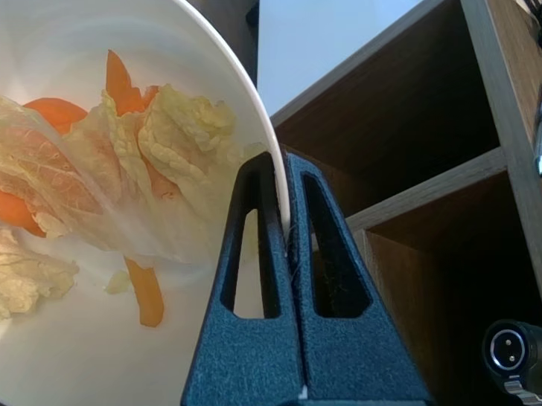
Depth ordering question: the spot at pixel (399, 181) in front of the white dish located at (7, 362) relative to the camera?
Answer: No.
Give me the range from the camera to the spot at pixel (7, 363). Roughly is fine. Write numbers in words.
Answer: One hundred thirty-seven millimetres.
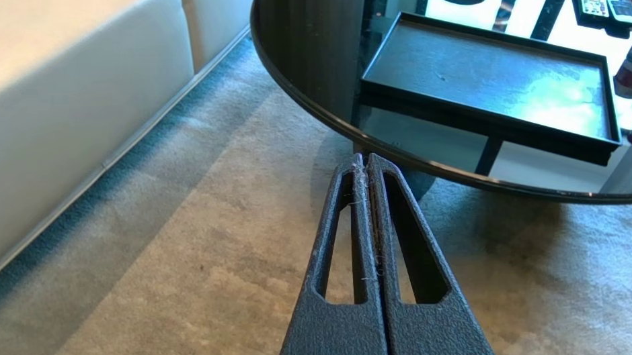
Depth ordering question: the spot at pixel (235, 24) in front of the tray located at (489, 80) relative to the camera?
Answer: No.
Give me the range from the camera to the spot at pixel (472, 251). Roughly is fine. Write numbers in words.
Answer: Nine hundred ninety-two millimetres.
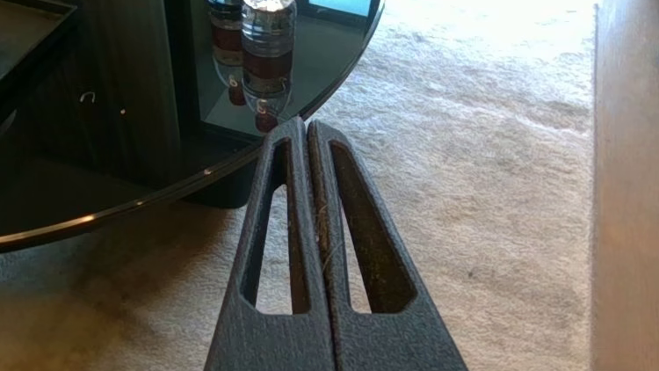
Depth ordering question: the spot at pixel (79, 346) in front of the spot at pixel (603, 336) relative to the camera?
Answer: Yes.
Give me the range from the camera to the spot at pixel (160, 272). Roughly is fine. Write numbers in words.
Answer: Eight hundred eighty-nine millimetres.
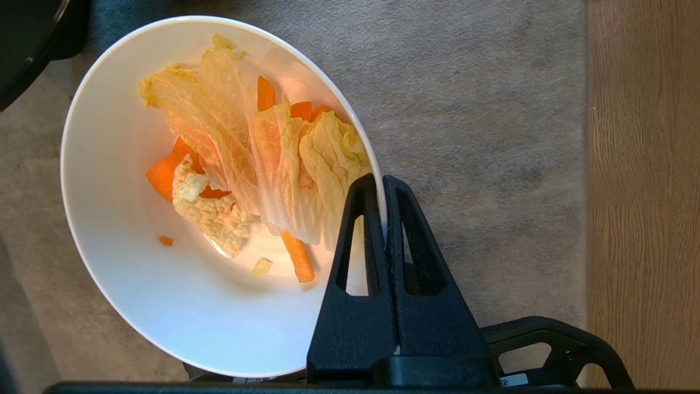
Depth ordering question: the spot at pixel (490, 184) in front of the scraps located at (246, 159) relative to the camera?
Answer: No.
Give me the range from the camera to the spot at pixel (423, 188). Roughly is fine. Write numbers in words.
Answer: Seven hundred twenty-eight millimetres.
